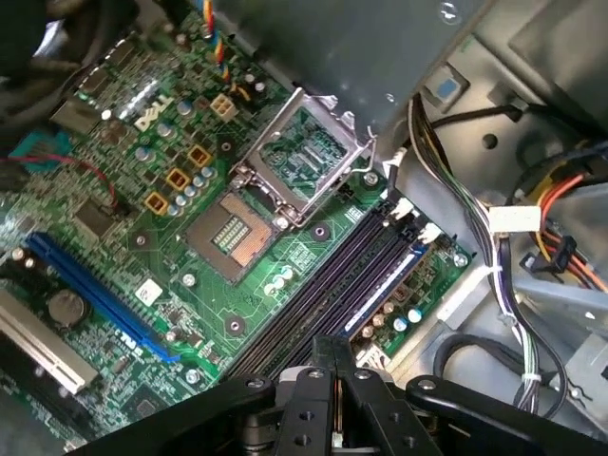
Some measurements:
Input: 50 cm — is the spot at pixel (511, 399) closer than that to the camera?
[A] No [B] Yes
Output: [B] Yes
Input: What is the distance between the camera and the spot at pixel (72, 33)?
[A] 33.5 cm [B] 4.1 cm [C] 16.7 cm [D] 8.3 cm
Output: [C] 16.7 cm
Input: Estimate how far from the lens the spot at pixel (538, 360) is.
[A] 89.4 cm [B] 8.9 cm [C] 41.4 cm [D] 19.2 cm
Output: [D] 19.2 cm
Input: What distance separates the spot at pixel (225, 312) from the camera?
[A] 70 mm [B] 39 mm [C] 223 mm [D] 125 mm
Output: [C] 223 mm
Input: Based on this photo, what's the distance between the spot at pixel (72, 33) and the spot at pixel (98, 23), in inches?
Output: 0.6 in
